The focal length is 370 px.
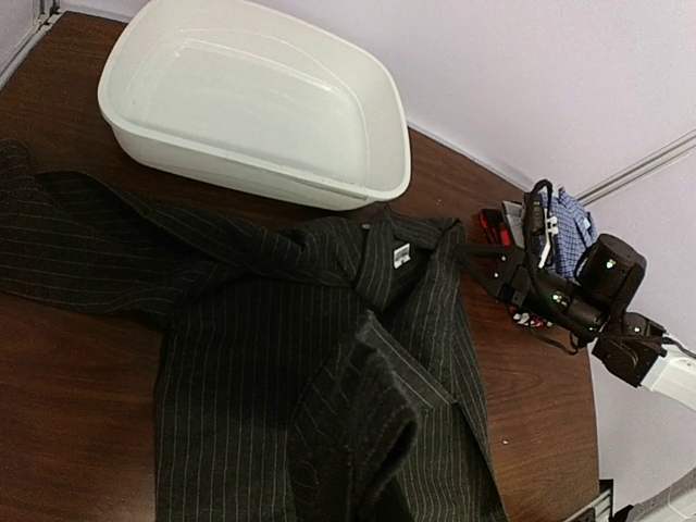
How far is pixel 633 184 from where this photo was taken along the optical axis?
72.0 cm

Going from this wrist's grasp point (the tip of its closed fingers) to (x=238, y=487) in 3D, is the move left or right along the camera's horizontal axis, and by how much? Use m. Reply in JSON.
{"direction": "left", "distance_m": 0.104}

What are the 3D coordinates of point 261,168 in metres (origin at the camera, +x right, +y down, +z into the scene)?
(-0.086, -0.093, 0.311)

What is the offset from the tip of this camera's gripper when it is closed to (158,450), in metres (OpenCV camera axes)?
(-0.166, 0.095, 0.155)

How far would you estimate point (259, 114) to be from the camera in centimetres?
42.8

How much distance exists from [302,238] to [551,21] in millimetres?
501

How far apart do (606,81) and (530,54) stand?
0.569 ft

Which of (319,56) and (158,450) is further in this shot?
(319,56)

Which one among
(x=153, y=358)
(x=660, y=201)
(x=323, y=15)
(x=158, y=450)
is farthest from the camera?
(x=660, y=201)

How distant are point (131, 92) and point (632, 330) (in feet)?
2.072

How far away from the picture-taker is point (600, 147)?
0.665 m

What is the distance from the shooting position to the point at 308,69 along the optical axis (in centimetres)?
48.5

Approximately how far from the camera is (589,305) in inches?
14.45

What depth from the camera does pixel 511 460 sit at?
1.522 ft

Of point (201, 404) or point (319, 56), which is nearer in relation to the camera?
point (201, 404)

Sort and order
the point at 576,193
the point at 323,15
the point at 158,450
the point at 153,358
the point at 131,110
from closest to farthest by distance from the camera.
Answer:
the point at 158,450, the point at 153,358, the point at 131,110, the point at 323,15, the point at 576,193

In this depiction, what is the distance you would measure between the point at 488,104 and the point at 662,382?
0.529 meters

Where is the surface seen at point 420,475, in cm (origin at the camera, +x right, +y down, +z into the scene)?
(7.1, 22.8, 36.3)

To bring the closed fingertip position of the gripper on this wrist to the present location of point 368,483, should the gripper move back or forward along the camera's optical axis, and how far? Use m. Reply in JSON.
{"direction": "back", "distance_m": 0.020}

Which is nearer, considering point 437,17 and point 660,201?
point 437,17

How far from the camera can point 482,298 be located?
543 mm

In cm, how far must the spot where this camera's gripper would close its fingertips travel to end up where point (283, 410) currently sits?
24.5

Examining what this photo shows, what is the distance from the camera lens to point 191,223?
12.20 inches

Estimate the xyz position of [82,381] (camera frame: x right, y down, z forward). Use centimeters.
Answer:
(-22.8, 9.0, 23.5)

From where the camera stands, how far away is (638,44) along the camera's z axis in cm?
41.0

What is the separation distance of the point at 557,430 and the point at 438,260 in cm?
40.1

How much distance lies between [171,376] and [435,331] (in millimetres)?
291
